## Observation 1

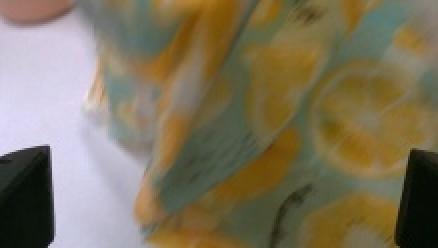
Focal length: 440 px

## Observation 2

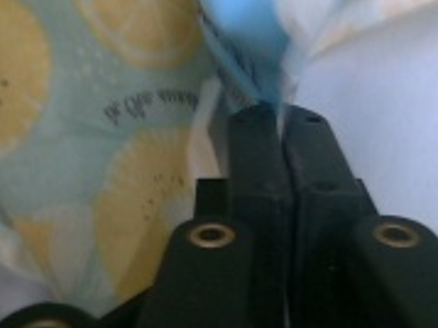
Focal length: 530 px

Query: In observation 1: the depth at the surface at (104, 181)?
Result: Looking through the camera, the surface at (104, 181) is about 18.7 centimetres away.
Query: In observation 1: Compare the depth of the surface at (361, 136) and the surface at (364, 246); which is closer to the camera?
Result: Weighing the surface at (361, 136) against the surface at (364, 246) for camera distance, the nearer is the surface at (364, 246).
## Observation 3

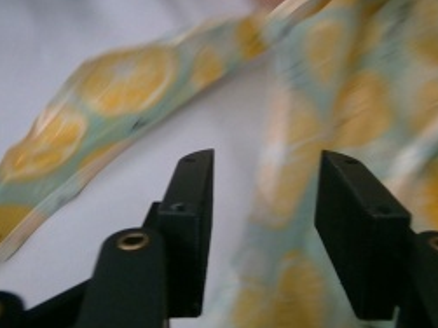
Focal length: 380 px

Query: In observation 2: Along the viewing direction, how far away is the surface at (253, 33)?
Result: The surface at (253, 33) appears at a camera distance of 9.3 centimetres.
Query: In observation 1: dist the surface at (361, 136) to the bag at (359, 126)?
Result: The bag at (359, 126) lies at a distance from the surface at (361, 136) of about 0.4 centimetres.
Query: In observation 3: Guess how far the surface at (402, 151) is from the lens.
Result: The surface at (402, 151) sits 16.6 centimetres from the camera.
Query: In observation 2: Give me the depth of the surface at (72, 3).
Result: The surface at (72, 3) appears at a camera distance of 12.2 centimetres.
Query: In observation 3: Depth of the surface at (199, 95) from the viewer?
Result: Along the camera's viewing axis, the surface at (199, 95) is 20.4 centimetres out.
